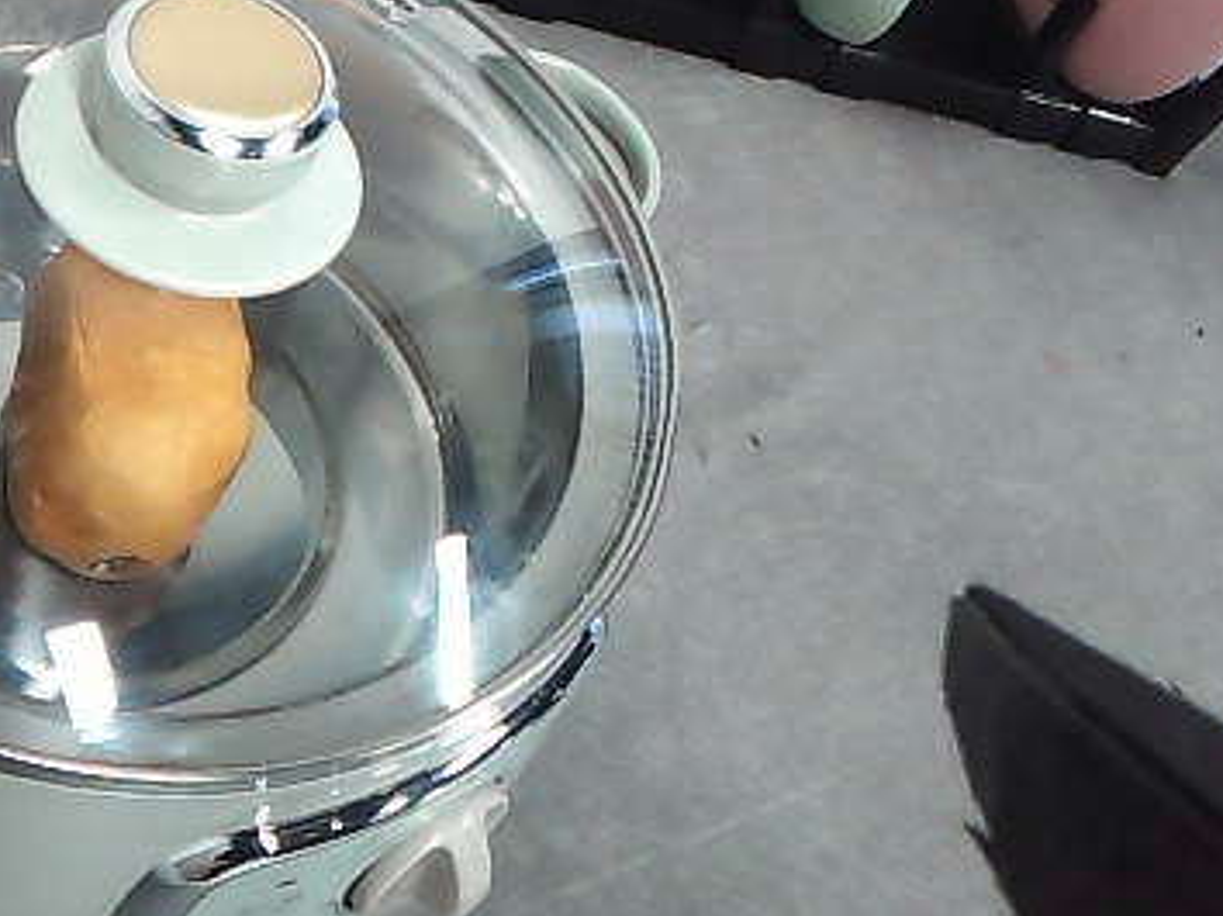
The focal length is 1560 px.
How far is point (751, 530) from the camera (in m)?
0.526
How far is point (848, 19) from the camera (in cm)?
66.0
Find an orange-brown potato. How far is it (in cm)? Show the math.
Position in the image: (129, 392)
Edges: (11, 396), (247, 448)
Span in pixels = √((247 − 11)² + (448 − 396)²) = 242 px
Real span ≈ 5.7 cm
Depth = focal length × real span / span in pixels = 1560 × 5.7 / 242 = 36.7 cm
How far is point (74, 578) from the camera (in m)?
0.388
